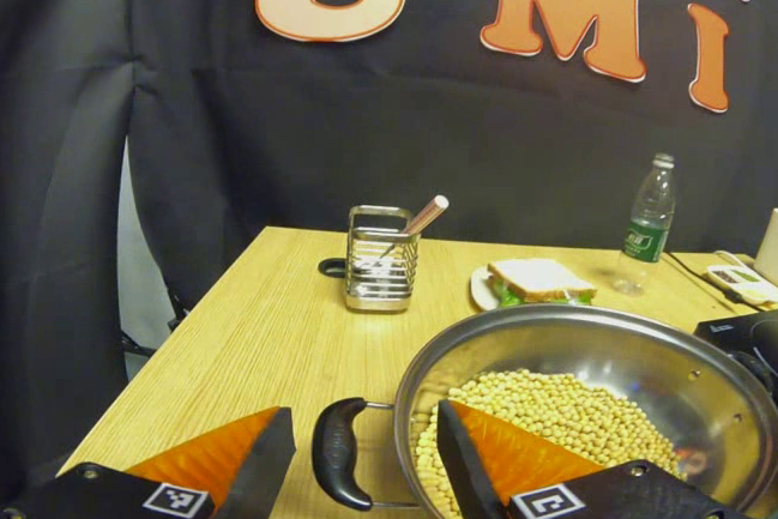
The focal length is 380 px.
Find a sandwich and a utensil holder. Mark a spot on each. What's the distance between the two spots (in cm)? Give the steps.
Sandwich: at (530, 279), depth ≈ 40.9 cm
Utensil holder: at (380, 247), depth ≈ 38.4 cm
Gap in the image plane ≈ 18.1 cm
Depth gap = 40.9 - 38.4 = 2.5 cm
Straight-line distance = sqrt(gap in the image plane^2 + depth gap^2) = sqrt(18.1^2 + 2.5^2) = 18.3 cm
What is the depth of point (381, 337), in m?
0.35
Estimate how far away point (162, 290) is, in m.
0.71
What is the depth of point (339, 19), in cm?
55.2
